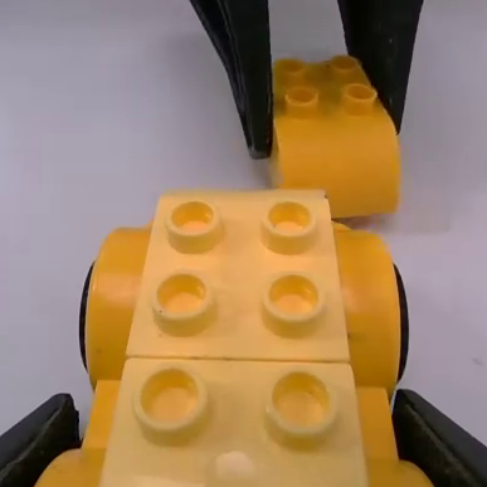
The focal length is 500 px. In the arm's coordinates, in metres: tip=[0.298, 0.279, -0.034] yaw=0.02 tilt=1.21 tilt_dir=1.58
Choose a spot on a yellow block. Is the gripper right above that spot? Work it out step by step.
Yellow block: at (335, 145)
Where the gripper would land: (235, 420)
Gap right in the image ≈ 0.027 m
Gap up in the image ≈ 0.068 m
Image right, in the arm's axes = (cos(yaw), sin(yaw)) = (cos(0.02), sin(0.02)) = (1.000, 0.020)
Image up, in the arm's axes = (-sin(yaw), cos(yaw)) = (-0.020, 1.000)
Move = gap right · image right + gap up · image up = 0.027 · (1.000, 0.020) + 0.068 · (-0.020, 1.000) = (0.026, 0.069) m
New position = tip + move = (0.298, 0.279) + (0.026, 0.069) = (0.324, 0.348) m
Distance to move = √(0.026² + 0.069²) = 0.074 m
Lined up (within 0.02 m)? 0.074 ≥ 0.02, so no
